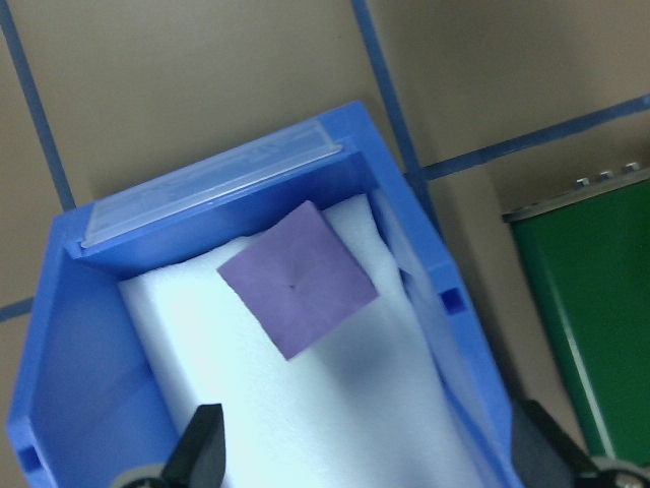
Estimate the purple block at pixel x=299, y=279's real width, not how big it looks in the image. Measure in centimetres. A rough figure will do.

6

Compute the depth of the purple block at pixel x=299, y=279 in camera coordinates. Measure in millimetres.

237

